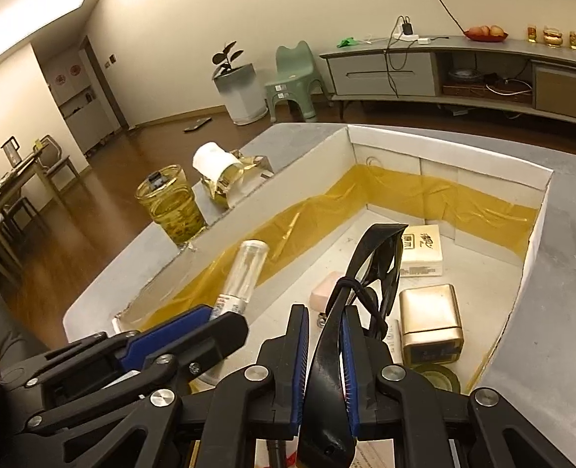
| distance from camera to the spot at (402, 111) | 1.63 m |
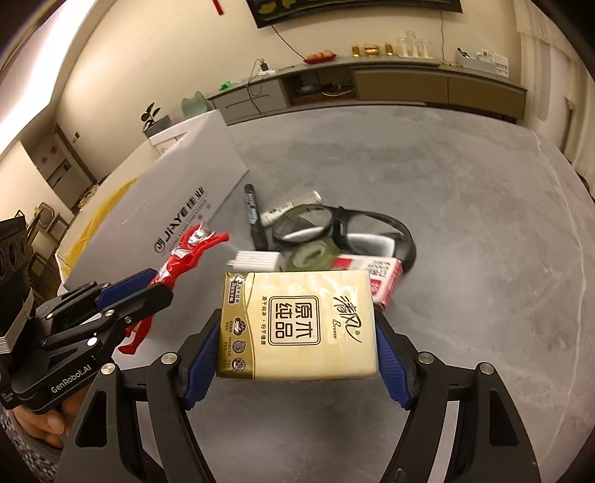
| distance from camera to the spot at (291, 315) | 0.10 m |
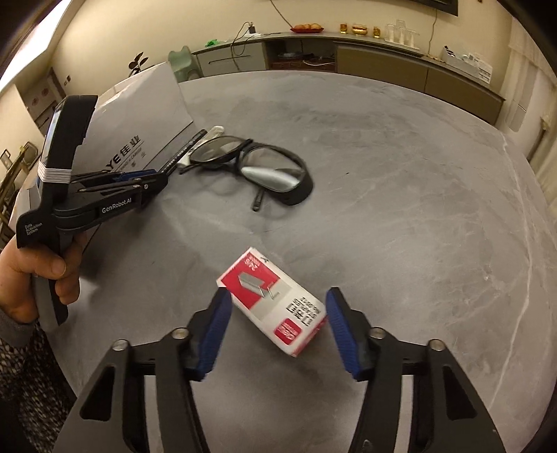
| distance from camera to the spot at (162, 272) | 0.17 m |
